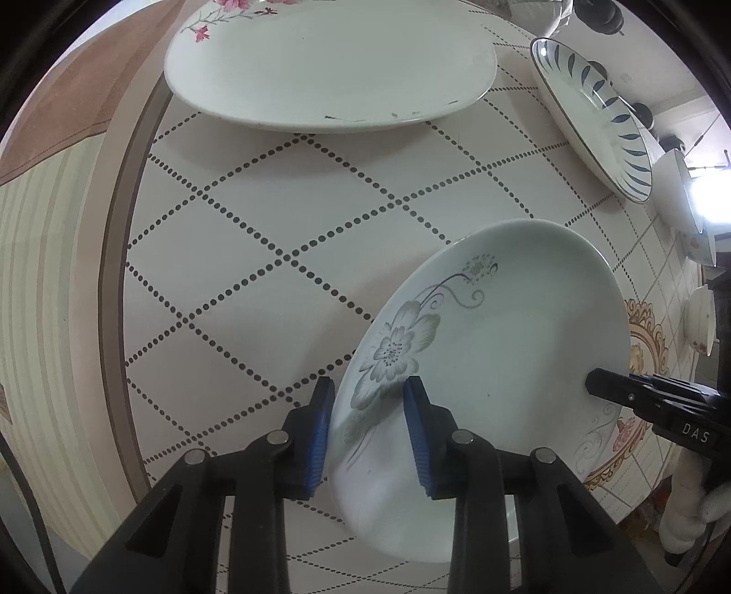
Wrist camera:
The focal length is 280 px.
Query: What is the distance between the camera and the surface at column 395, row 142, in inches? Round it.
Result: Looks like 6 inches.
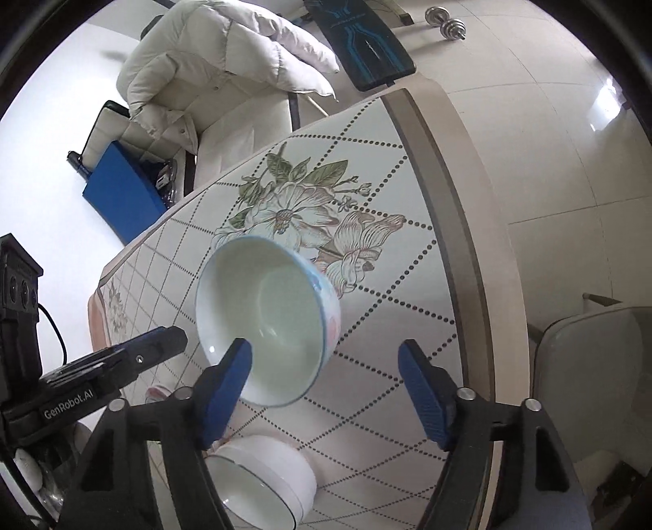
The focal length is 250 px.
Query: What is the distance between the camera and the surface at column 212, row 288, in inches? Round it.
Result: Looks like 7 inches.
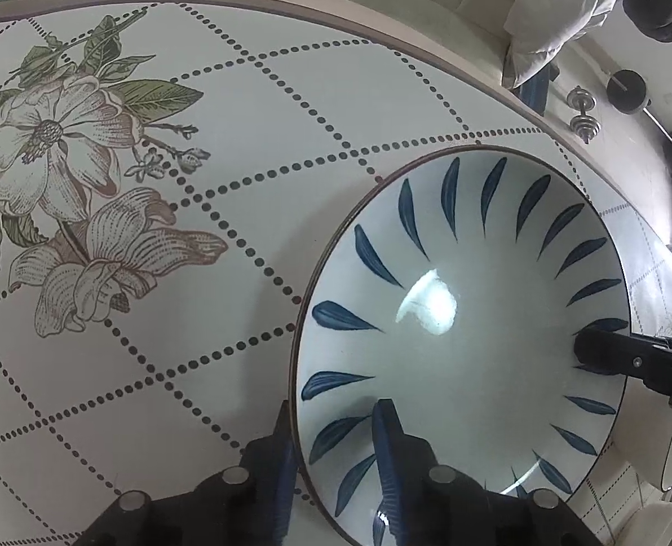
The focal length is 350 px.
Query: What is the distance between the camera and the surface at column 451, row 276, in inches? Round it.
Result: Looks like 5 inches.
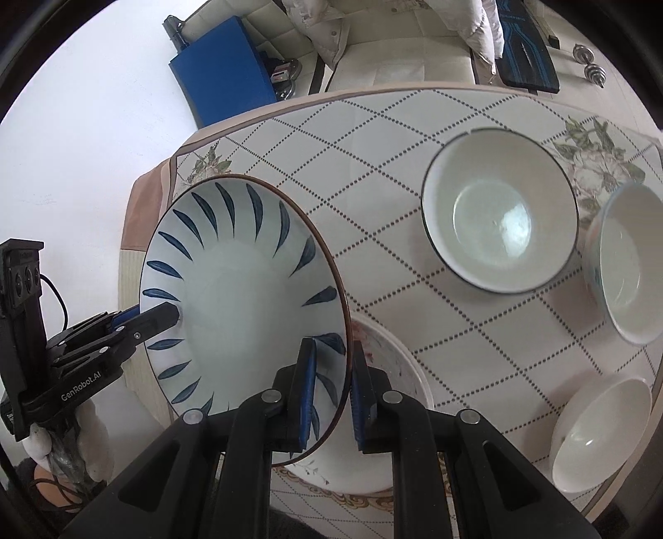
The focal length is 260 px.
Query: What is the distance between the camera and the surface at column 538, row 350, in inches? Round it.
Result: Looks like 6 inches.
